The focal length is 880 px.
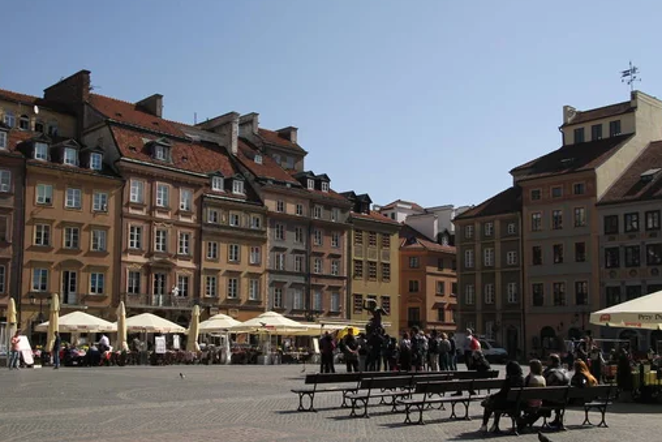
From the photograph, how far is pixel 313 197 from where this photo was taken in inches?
2535

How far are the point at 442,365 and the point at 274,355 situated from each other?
56.2 feet

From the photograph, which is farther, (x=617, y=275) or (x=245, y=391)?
(x=617, y=275)

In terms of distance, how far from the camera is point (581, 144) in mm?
64138

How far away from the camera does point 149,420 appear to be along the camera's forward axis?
50.7 ft

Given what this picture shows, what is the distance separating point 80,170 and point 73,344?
1293cm

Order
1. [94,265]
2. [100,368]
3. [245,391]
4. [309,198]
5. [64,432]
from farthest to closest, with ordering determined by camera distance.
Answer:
[309,198]
[94,265]
[100,368]
[245,391]
[64,432]

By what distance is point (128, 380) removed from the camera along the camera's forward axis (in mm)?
27188

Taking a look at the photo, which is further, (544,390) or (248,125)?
(248,125)

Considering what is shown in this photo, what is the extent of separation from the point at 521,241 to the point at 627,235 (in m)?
8.20

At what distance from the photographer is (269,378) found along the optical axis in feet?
94.1

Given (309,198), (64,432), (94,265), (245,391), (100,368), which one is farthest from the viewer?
(309,198)

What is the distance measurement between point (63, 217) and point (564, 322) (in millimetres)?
33343

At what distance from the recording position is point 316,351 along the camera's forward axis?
1922 inches

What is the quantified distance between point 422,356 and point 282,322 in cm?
1364

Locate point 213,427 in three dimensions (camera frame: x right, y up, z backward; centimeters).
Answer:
(-197, -344, -1461)

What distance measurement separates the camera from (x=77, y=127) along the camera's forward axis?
187ft

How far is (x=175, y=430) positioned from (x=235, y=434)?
41.8 inches

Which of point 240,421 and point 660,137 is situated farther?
point 660,137

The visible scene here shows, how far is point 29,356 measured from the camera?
35769mm

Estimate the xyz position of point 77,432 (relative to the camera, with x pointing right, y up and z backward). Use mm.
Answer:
(-3957, -3296, -13632)

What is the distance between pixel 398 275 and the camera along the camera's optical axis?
7138 cm

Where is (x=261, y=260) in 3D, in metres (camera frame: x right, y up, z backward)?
(-4.82, -2.70, -60.62)
